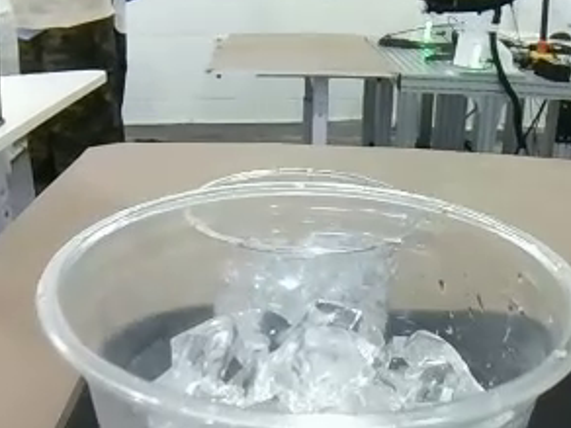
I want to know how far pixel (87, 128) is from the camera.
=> 198.6 cm.
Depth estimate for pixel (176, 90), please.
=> I'd say 387.3 cm.
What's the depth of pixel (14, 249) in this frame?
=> It's 49.8 cm away.
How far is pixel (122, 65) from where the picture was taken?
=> Close to 240.1 cm.
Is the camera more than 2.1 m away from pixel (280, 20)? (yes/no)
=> yes
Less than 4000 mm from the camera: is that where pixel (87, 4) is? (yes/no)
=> yes
